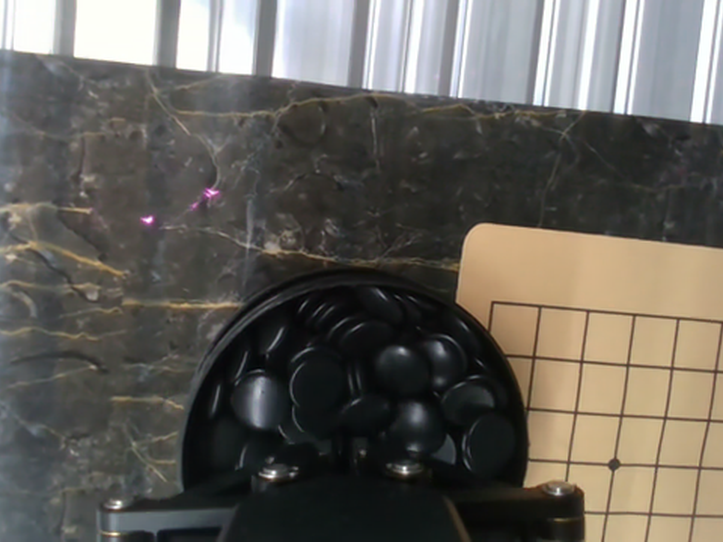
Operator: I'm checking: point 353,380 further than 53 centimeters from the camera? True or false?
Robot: False
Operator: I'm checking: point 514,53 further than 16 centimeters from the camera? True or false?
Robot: True
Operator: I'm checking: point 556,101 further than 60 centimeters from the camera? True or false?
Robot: False
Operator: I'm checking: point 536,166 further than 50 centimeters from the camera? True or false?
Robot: False
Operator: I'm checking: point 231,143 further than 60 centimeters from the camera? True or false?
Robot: False
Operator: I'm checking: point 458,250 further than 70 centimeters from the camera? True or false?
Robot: False
